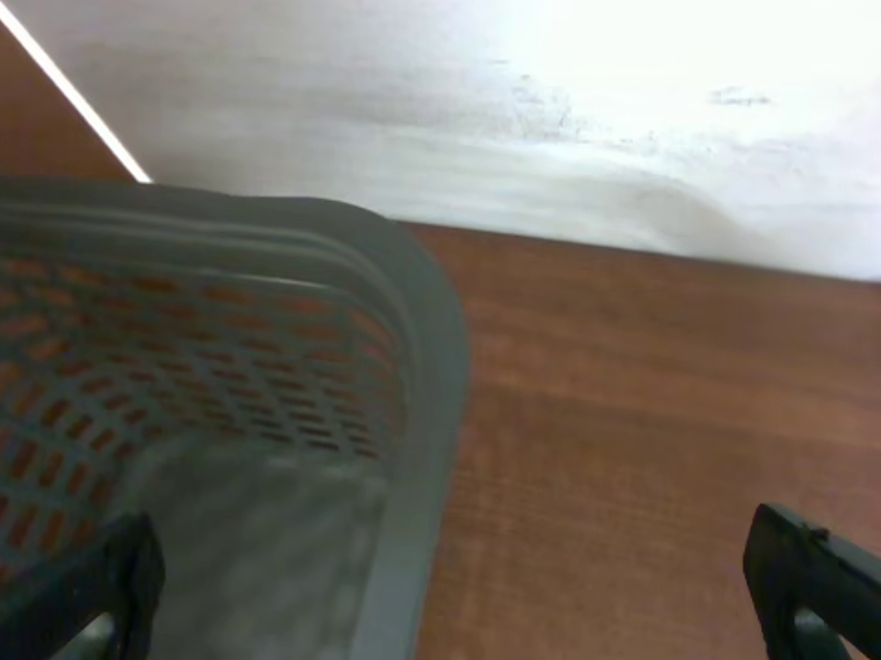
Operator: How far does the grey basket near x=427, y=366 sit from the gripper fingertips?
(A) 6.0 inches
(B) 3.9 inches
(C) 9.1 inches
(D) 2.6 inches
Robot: (B) 3.9 inches
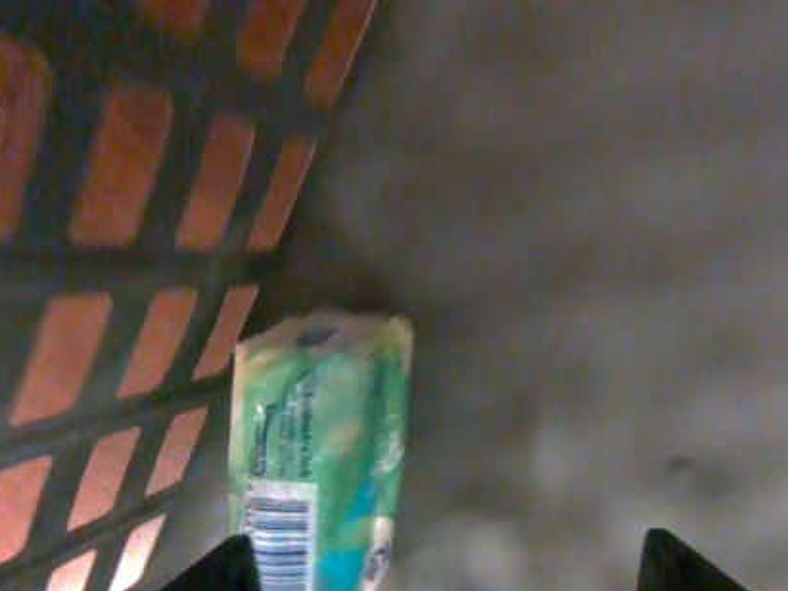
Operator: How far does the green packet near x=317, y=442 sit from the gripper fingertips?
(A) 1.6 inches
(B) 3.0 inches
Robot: (A) 1.6 inches
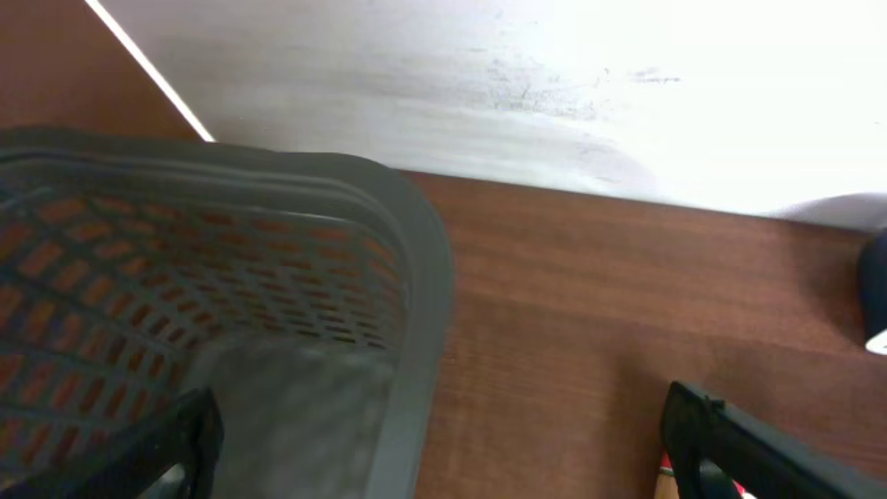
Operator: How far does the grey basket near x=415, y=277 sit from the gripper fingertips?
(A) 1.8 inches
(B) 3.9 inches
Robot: (B) 3.9 inches
